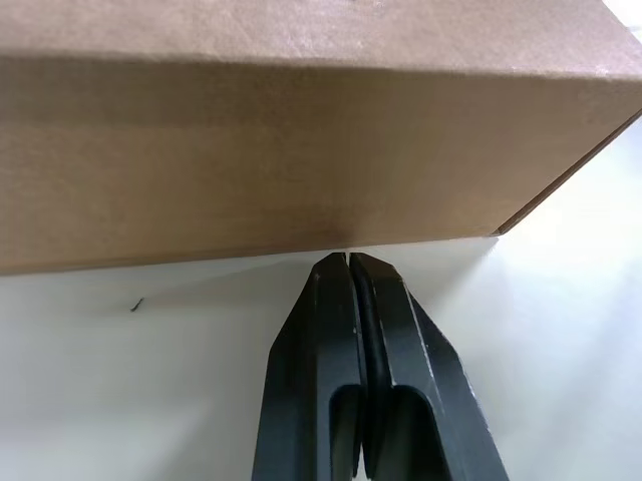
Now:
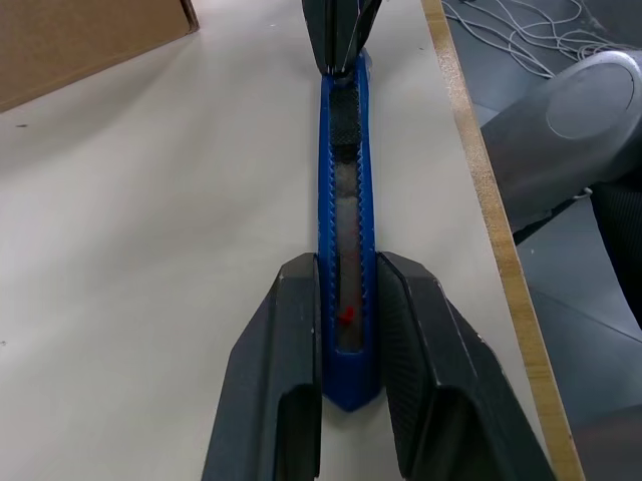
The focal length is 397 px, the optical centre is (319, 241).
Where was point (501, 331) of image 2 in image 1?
out of view
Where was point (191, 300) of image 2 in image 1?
out of view
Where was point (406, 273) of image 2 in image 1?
on the gripper
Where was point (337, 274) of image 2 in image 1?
moved
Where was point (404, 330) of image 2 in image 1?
on the gripper
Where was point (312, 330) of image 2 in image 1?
on the gripper
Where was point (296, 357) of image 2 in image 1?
on the gripper
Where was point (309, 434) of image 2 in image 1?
on the gripper
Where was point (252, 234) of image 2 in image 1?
out of view
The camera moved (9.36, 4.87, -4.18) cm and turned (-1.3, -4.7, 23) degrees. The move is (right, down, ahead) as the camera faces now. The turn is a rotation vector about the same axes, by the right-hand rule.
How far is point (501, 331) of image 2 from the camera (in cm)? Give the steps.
Match in image 1: out of view, so can't triangulate
Depth by eye ≈ 9.6 cm
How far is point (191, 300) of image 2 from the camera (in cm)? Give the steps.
Match in image 1: out of view, so can't triangulate
Depth by eye ≈ 11.1 cm
